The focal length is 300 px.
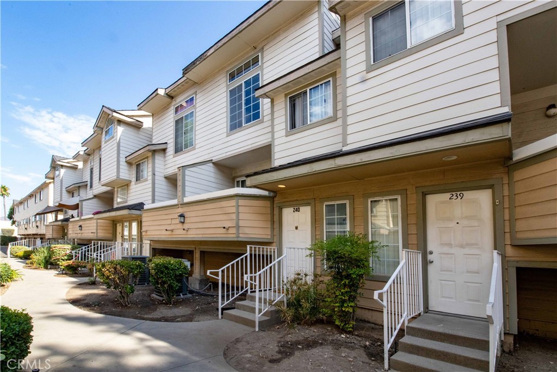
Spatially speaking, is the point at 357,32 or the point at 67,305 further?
the point at 67,305

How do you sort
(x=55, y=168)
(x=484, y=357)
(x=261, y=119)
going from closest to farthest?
(x=484, y=357)
(x=261, y=119)
(x=55, y=168)

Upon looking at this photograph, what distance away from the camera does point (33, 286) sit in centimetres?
982

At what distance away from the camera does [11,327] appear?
3.26 meters

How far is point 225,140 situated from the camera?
10539mm

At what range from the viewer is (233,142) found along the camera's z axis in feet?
33.4

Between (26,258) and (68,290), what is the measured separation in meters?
16.3

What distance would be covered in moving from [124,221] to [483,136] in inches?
652

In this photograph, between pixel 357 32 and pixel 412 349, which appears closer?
pixel 412 349

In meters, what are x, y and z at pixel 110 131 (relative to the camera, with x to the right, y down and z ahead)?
(-9.16, -2.96, 16.42)

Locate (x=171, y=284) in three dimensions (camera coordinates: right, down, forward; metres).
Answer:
(-2.68, 2.44, 7.53)

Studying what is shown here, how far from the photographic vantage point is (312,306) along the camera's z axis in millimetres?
5902

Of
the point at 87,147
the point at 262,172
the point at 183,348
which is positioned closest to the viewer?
the point at 183,348

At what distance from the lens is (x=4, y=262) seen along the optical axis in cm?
988

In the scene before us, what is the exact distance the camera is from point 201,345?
4.89 metres

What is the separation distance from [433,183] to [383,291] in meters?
2.42

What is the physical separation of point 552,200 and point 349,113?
339 cm

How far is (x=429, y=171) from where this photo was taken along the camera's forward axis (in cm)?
549

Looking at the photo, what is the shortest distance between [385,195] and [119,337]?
5451 millimetres

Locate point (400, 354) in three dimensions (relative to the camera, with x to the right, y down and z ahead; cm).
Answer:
(165, 227, 407)

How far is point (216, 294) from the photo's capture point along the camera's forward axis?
9.03 metres

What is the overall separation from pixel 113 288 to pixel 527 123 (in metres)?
9.73

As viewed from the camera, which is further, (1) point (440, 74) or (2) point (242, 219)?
(2) point (242, 219)
